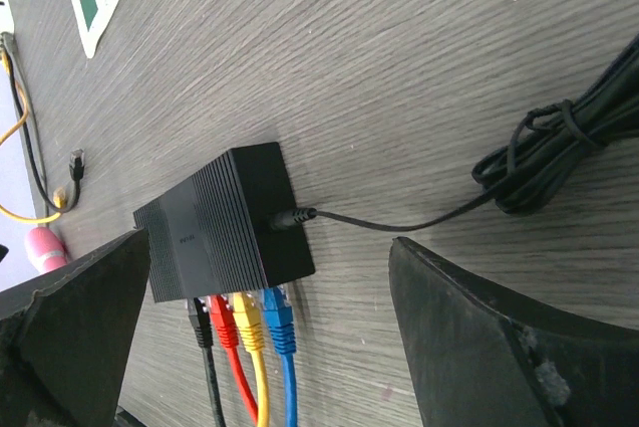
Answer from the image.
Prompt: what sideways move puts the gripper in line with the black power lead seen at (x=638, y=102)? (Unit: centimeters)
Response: 8.6 right

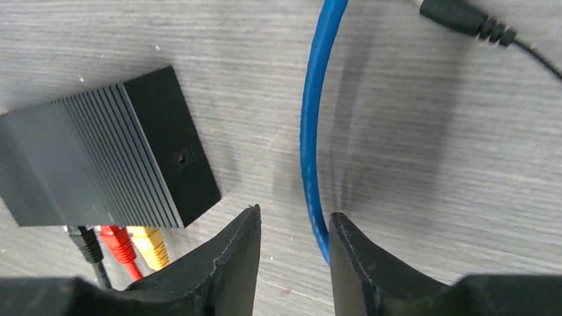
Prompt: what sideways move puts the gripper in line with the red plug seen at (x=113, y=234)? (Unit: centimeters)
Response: 10.1 left

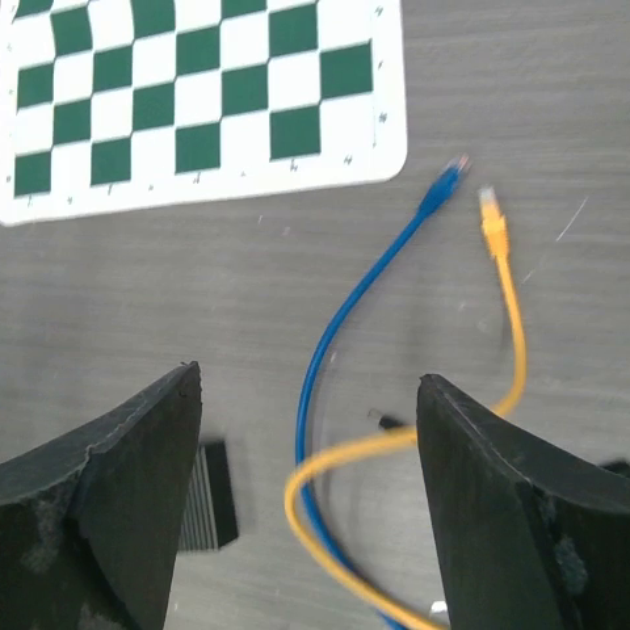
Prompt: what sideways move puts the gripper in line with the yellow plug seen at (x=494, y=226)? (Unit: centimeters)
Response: 10.8 right

